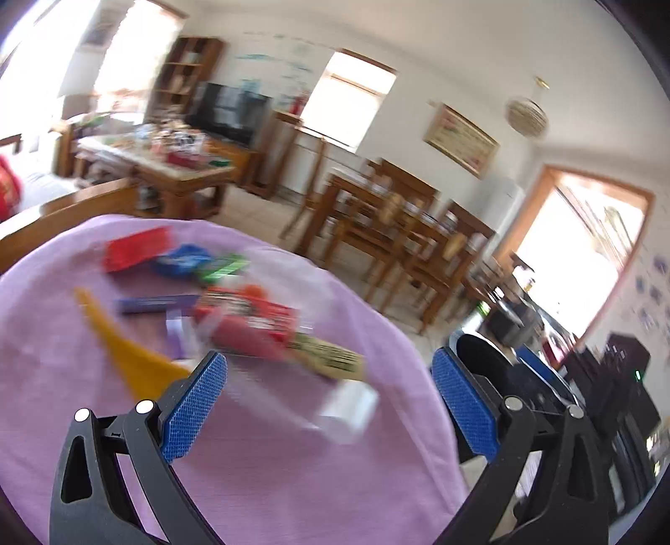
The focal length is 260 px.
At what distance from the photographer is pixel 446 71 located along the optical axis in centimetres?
249.1

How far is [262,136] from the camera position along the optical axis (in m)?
2.857

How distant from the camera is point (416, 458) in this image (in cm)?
20.6

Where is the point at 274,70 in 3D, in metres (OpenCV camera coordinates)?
(-0.789, -2.987, 2.720)

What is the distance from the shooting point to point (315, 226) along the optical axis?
81.11 inches

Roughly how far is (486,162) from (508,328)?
2.405m

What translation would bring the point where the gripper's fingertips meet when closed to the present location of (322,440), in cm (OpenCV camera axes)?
(-0.6, 10.5, 6.4)

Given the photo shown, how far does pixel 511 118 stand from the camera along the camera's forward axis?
1622 mm

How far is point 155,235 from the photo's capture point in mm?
235

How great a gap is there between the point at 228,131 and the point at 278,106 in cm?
78.0

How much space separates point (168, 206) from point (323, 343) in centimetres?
164.1

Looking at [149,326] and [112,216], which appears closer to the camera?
[149,326]

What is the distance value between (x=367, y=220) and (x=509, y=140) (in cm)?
317.6

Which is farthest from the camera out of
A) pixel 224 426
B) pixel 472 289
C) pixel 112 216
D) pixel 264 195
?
pixel 264 195

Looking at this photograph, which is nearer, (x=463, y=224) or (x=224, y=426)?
(x=224, y=426)

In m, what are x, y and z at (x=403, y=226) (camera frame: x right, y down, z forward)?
(0.551, -0.403, 1.848)

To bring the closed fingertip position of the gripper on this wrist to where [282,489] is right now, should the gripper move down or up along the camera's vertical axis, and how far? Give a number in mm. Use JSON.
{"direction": "down", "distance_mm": 120}

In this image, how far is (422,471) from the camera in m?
0.193

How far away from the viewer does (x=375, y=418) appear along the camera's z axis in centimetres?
23.7

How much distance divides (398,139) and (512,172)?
1.920 metres

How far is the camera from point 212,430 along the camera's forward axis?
161 millimetres

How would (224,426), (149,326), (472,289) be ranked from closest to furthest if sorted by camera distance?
1. (224,426)
2. (149,326)
3. (472,289)

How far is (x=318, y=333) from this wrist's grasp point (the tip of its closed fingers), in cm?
18.8

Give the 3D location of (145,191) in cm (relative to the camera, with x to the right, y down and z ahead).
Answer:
(-139.8, -67.0, 151.1)

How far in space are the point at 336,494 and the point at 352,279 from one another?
215.9 centimetres

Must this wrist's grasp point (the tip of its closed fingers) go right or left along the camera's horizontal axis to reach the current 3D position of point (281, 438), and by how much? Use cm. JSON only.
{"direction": "left", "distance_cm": 4.0}

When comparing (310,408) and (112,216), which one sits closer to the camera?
(310,408)
